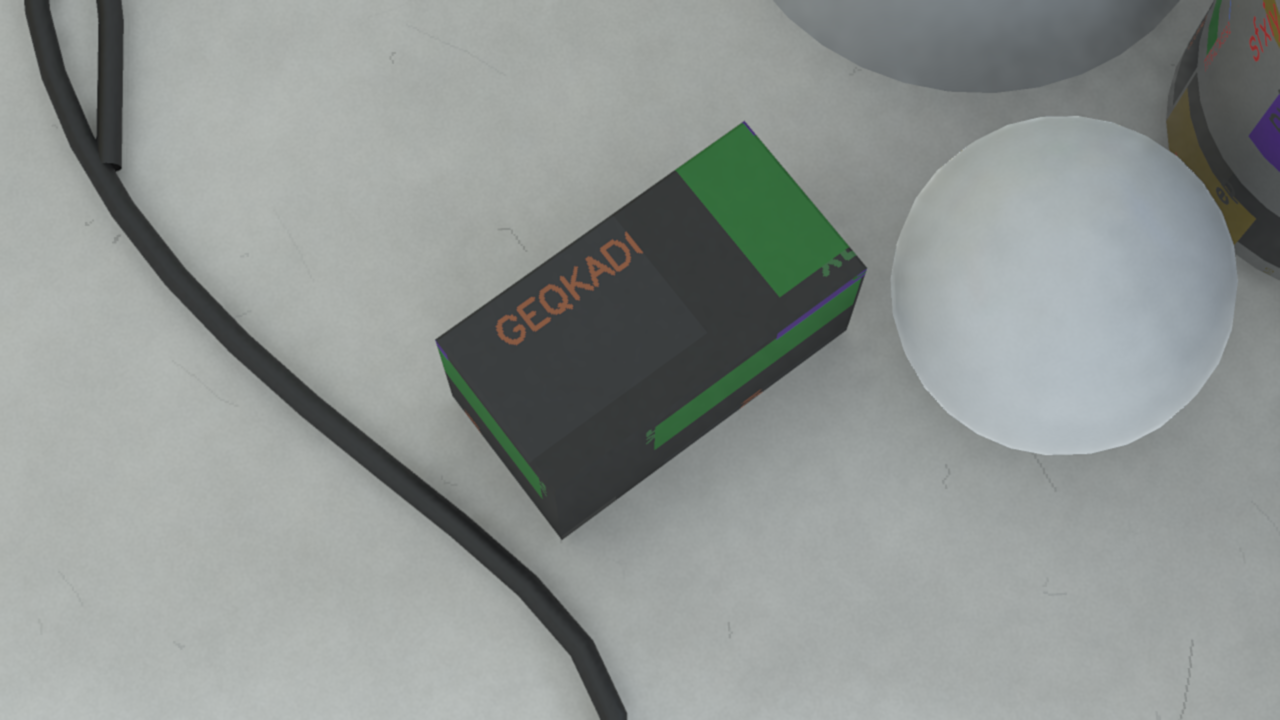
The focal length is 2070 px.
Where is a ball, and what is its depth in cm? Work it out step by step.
Location: (1064, 285)
Edge pixels: (905, 222), (1223, 349)
Apparent size = sqrt((1223 - 905)**2 + (349 - 222)**2) = 342 px
Actual size ~ 6.4 cm
Depth = focal length * actual size / apparent size = 2070 * 6.4 / 342 = 38.7 cm
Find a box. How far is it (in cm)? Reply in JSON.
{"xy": [652, 328], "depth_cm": 39.6}
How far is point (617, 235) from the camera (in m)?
0.401
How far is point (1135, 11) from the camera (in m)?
0.435
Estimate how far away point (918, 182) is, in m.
0.449
